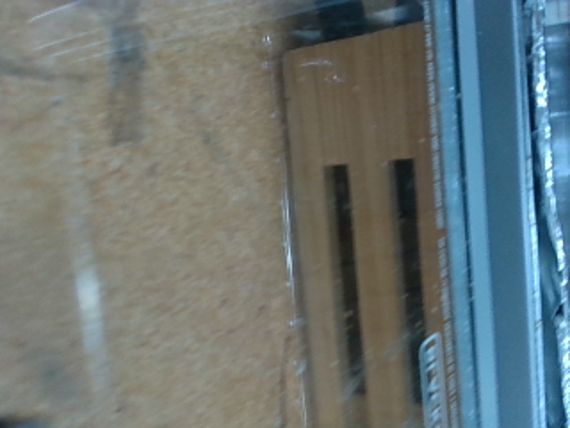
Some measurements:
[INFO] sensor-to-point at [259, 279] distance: 191 millimeters
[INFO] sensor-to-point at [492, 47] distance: 172 millimeters
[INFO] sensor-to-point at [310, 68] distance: 201 millimeters
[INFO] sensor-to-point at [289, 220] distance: 206 millimeters
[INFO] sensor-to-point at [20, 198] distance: 118 millimeters
